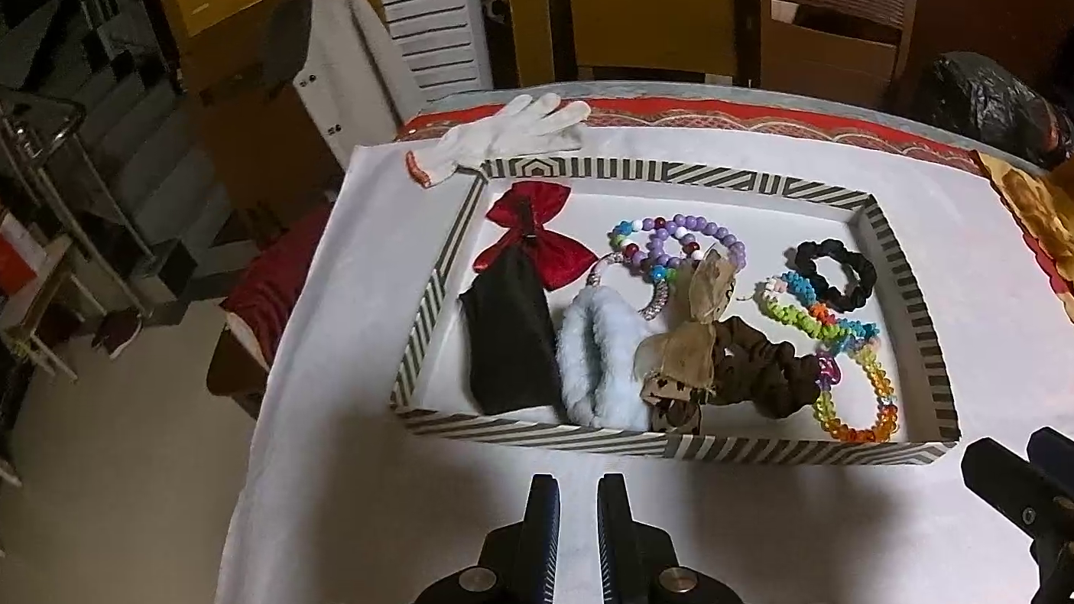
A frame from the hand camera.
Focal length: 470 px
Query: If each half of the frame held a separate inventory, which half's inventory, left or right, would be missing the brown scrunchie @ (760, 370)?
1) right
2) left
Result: 2
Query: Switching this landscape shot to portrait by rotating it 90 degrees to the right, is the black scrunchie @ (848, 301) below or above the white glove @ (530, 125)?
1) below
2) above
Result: 1
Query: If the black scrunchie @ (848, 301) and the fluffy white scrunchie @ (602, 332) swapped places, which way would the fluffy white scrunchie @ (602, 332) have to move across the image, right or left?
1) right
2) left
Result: 1
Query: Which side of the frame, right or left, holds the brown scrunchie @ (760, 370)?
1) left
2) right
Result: 2
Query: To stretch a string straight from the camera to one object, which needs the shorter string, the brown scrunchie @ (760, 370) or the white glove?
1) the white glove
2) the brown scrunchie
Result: 2
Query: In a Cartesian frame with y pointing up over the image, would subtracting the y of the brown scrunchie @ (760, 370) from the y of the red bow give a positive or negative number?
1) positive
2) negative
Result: 1
